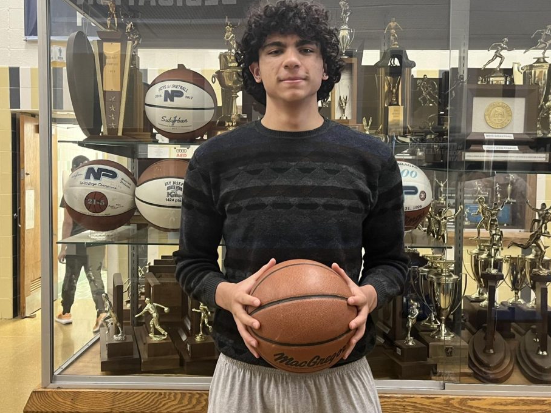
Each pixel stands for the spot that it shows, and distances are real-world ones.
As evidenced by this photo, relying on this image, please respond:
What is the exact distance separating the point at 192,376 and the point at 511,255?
1.28 metres

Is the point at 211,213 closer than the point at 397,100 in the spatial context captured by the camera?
Yes

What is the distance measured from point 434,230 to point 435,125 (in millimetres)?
380

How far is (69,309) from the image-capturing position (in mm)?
1885

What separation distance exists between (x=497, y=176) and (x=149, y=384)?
143 cm

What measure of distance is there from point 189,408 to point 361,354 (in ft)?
2.35

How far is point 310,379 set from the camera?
1284 mm

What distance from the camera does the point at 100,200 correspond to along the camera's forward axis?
1.84 meters

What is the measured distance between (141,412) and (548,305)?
1.52m

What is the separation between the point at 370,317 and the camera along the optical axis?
144 centimetres

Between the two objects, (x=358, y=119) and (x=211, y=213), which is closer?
(x=211, y=213)

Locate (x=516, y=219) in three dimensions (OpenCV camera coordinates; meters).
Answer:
(0.90, 0.05, 1.99)

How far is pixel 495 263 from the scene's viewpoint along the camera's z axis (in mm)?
1990

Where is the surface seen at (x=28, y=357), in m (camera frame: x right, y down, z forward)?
(-1.78, 1.09, 3.76)

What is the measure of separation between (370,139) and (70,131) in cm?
108

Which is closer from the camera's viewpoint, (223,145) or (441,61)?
(223,145)

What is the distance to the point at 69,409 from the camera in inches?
68.7

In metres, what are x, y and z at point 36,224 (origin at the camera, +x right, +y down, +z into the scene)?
(-2.37, 0.17, 5.17)

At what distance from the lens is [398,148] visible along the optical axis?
1.91m

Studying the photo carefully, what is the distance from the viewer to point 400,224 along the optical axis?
4.56 feet

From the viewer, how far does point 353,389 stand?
51.5 inches
